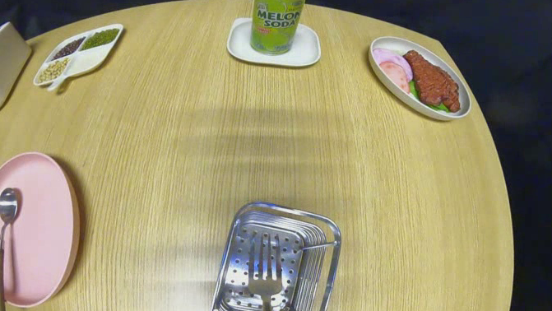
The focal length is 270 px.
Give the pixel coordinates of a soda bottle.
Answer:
[279, 6]

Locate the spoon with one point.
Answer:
[0,265]

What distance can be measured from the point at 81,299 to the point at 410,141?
46.8 centimetres

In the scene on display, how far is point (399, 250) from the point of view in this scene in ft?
0.864

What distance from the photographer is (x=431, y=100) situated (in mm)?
352

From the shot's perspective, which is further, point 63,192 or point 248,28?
point 248,28

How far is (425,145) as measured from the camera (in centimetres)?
34.3

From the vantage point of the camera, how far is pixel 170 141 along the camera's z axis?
301mm

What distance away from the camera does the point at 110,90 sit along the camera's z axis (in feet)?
1.094

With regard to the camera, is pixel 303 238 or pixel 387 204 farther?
pixel 387 204

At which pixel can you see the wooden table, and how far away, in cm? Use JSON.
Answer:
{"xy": [196, 150], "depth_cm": 29.9}

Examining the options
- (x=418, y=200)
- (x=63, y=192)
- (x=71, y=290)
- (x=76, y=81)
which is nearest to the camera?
(x=71, y=290)

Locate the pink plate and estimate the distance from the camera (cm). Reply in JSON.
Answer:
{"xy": [48, 224], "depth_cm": 22.5}

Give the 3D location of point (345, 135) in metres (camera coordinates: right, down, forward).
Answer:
(0.086, -0.032, 0.331)

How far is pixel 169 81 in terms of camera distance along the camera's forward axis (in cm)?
34.9

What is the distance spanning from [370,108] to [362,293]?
0.898 ft

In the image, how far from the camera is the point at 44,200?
9.32 inches

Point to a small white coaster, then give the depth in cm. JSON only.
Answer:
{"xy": [307, 49], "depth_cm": 39.8}

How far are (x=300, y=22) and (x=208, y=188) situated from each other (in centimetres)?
39.6

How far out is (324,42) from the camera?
1.400 feet

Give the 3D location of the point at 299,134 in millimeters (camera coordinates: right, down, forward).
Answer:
(27, -30, 323)

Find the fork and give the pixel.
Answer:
(265, 281)

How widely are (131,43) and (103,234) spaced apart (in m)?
0.372
